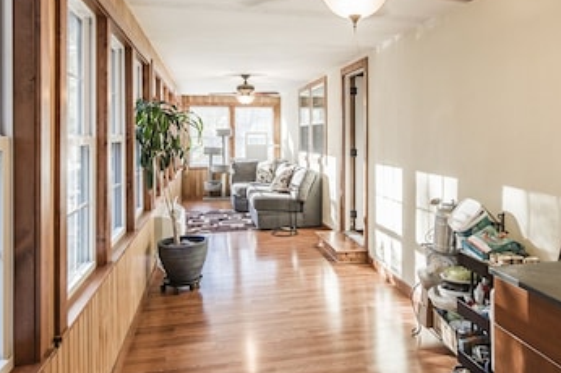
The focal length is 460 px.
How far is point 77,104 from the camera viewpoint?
2491mm

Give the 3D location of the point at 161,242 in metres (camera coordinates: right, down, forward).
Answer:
(-1.10, 0.50, 4.49)

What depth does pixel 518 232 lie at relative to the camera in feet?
8.73

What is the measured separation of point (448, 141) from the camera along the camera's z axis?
3.41m

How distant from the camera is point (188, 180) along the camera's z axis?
35.3 ft

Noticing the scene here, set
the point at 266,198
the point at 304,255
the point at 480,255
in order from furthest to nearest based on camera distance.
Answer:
the point at 266,198 → the point at 304,255 → the point at 480,255

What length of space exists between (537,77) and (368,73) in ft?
8.81

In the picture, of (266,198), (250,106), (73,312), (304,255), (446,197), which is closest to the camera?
(73,312)

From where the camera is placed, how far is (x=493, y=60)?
9.14 ft

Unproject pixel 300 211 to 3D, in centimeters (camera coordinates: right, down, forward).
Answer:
(33, 35, 710)

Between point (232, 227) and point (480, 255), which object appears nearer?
point (480, 255)

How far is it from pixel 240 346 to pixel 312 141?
187 inches

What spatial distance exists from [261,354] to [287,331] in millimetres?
383

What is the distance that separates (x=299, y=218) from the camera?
283 inches

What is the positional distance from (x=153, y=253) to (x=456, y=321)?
3.01m

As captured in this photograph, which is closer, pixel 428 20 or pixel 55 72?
pixel 55 72

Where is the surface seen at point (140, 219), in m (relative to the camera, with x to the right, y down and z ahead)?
(-1.19, 0.27, 4.12)

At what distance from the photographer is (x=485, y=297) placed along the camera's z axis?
258 centimetres

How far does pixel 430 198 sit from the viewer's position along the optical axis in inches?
148

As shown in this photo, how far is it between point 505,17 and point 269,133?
8.45 meters

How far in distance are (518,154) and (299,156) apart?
242 inches

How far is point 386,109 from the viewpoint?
4.58 meters

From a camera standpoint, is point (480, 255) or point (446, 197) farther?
point (446, 197)
